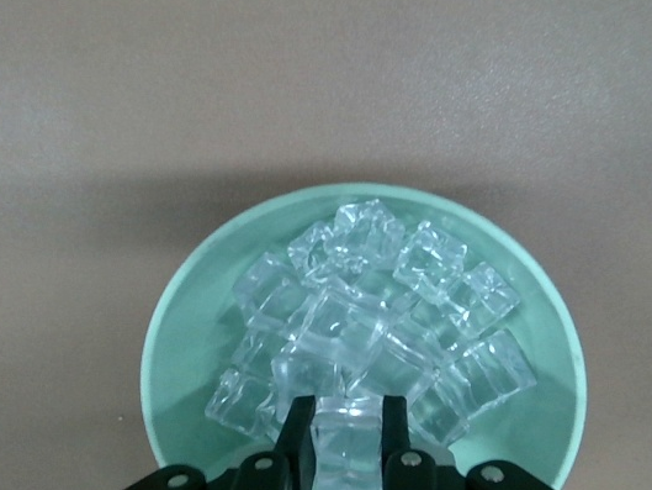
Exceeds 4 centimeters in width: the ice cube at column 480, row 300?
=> no
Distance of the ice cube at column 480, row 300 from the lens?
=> 15.9 centimeters
